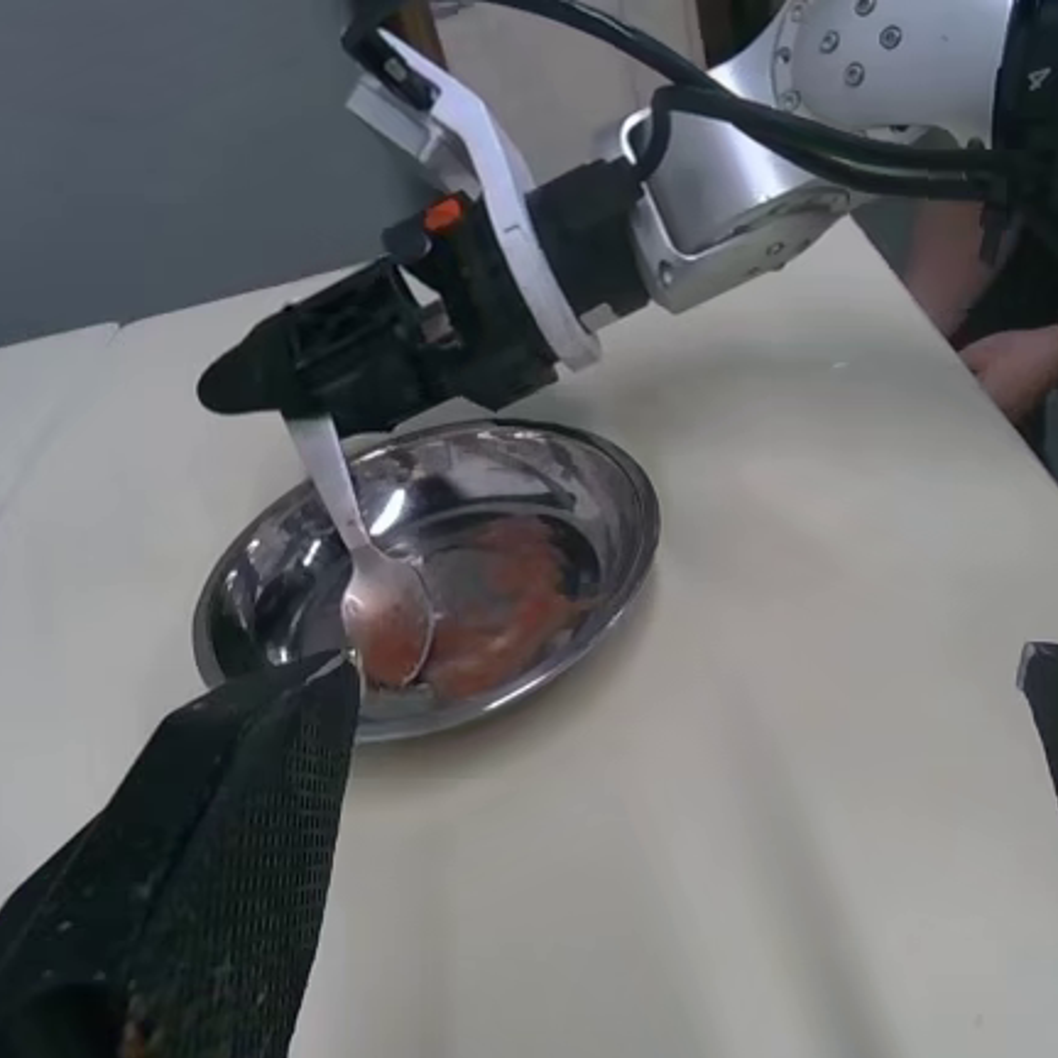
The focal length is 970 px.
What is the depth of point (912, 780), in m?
0.224
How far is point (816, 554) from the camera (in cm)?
28.8
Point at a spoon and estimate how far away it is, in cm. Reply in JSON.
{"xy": [375, 564], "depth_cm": 30.0}
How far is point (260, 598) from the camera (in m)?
0.299
